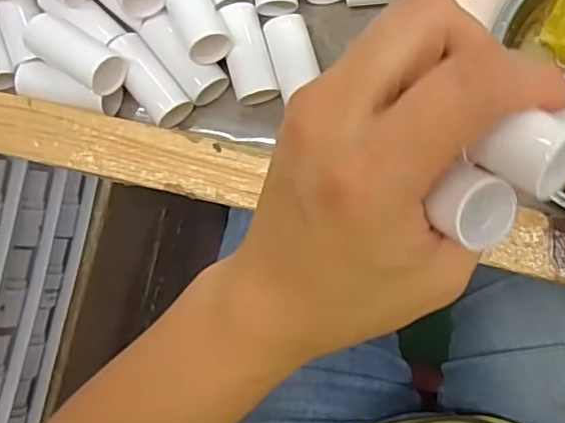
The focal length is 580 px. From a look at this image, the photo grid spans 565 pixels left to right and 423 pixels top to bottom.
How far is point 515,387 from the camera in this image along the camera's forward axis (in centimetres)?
37.6

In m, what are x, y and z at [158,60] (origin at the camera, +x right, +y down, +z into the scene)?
(-0.060, -0.075, 0.289)

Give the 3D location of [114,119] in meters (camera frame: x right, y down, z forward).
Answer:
(-0.079, -0.045, 0.286)

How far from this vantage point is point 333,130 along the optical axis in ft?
0.502

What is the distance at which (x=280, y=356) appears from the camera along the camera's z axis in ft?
0.633

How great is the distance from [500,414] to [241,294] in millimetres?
270

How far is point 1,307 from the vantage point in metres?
0.449

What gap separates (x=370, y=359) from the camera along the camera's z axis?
17.06 inches

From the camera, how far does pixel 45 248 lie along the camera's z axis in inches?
18.30

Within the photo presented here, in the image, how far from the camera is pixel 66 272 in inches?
20.19

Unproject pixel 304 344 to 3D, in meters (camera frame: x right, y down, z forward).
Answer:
(0.008, 0.041, 0.188)

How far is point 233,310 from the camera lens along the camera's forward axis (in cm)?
19.5

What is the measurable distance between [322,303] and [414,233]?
34mm

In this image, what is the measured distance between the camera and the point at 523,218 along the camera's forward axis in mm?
246

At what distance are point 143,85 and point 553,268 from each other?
0.206 meters

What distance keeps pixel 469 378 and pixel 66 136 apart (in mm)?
305
